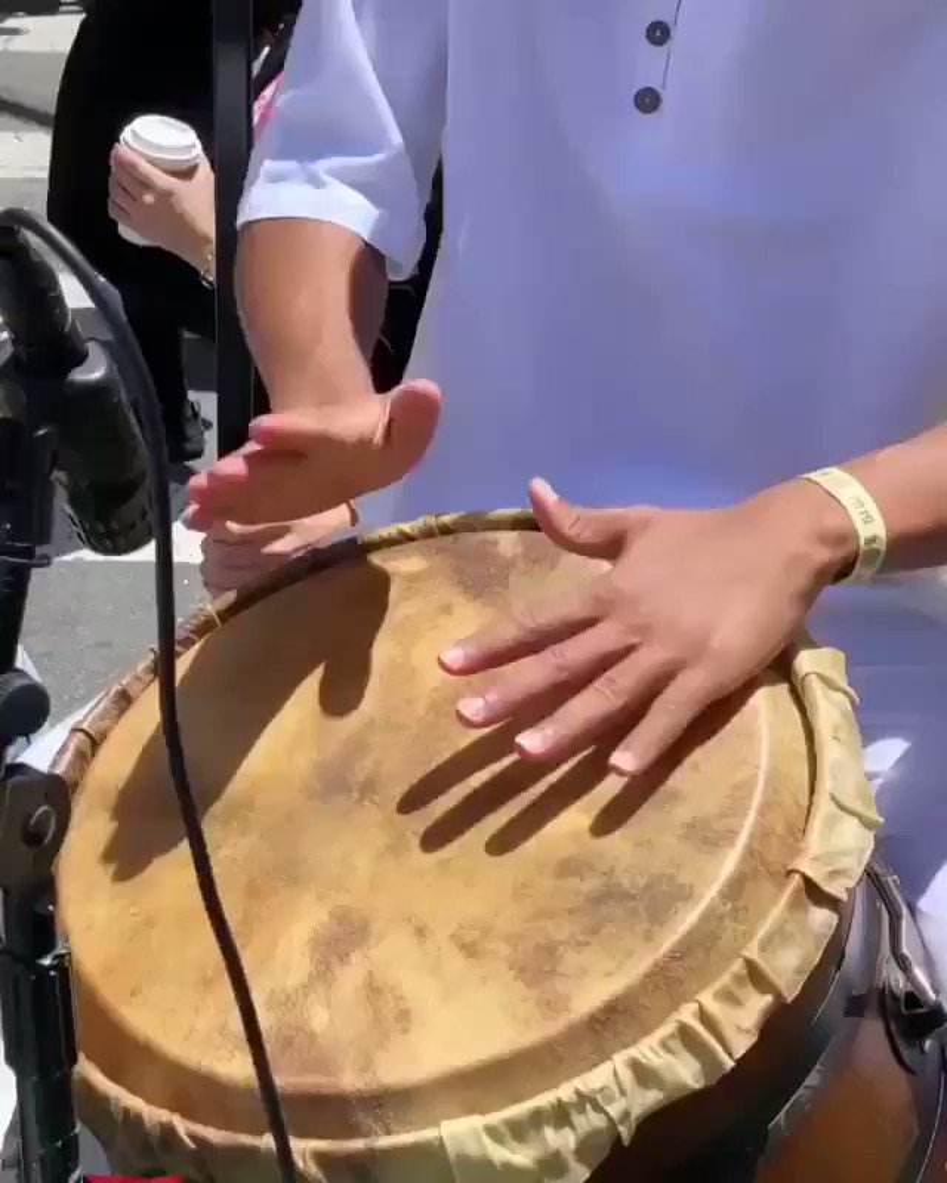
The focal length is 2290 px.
If I'm looking through this camera, how far away is the yellow wristband located at (860, 519)?
[A] 3.6 feet
[B] 2.2 feet
[A]
Work out which of point (264, 680) and the white paper coffee cup located at (160, 151) is closer to the camera.
[A] point (264, 680)
[B] the white paper coffee cup located at (160, 151)
[A]
Point (561, 979) and point (656, 429): which is further from the camera?
[A] point (656, 429)
[B] point (561, 979)
[A]
For this image, determine the depth of point (740, 429).
[A] 2.6 feet
[B] 6.6 feet
[C] 4.2 feet
[C]
distance from the white paper coffee cup located at (160, 151) to the yellow wristband located at (860, 519)?
[A] 5.7 feet
[B] 3.5 feet
[C] 2.2 feet
[B]
